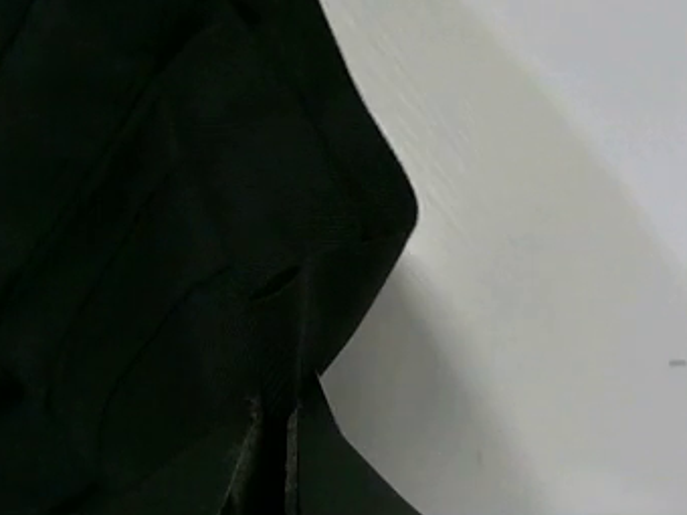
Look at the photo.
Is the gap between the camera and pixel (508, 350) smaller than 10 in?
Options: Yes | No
No
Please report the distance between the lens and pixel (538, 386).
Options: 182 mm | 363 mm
363 mm
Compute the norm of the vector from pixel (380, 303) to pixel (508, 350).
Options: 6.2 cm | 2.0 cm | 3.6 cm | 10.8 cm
6.2 cm
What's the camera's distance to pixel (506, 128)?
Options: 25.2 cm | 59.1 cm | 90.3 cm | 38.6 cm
38.6 cm
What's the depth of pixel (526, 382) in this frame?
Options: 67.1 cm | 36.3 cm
36.3 cm
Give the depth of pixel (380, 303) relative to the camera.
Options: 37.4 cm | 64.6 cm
37.4 cm
